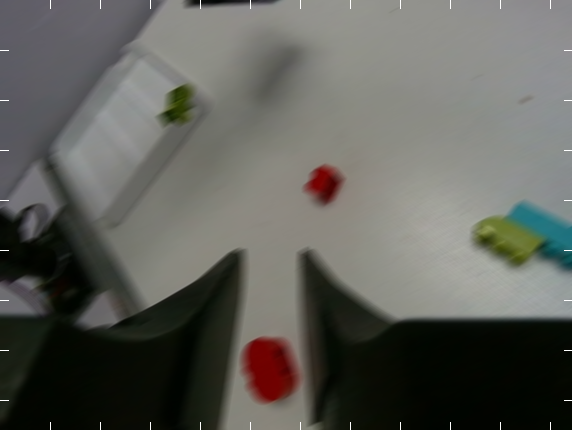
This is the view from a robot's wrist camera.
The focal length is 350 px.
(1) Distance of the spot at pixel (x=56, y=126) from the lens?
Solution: 765 mm or so.
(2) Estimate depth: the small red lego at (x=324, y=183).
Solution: About 389 mm from the camera.
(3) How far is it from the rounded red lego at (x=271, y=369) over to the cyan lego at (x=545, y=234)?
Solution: Straight line: 276 mm.
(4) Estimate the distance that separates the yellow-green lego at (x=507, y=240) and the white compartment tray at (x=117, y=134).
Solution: Straight line: 652 mm.
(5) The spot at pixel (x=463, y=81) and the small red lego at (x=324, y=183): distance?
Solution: Close to 188 mm.
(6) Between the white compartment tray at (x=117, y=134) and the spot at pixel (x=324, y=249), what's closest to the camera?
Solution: The spot at pixel (x=324, y=249).
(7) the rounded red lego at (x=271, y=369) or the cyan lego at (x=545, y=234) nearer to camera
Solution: Looks like the cyan lego.
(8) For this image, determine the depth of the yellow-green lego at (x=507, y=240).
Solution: I'd estimate 294 mm.
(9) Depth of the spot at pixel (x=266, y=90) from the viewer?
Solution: Approximately 515 mm.
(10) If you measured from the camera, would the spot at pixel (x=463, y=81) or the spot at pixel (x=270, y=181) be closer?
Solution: The closer one is the spot at pixel (x=463, y=81).
